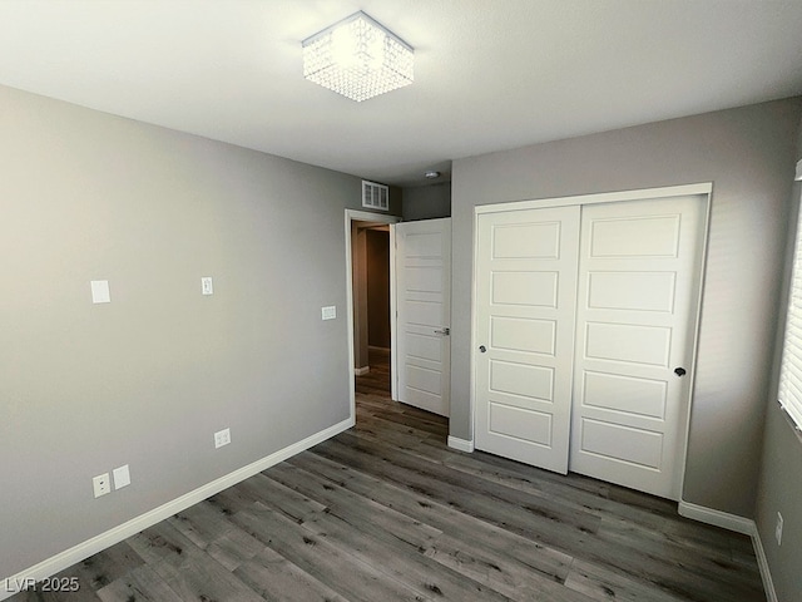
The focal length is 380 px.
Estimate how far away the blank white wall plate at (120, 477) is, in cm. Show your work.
Opposite edges: (121, 466), (121, 488)
True span ≈ 13.2 cm
Span in the image = 488 - 466 = 22 px
Depth = focal length × true span / span in the image = 380 × 13.2 / 22 = 228.0 cm
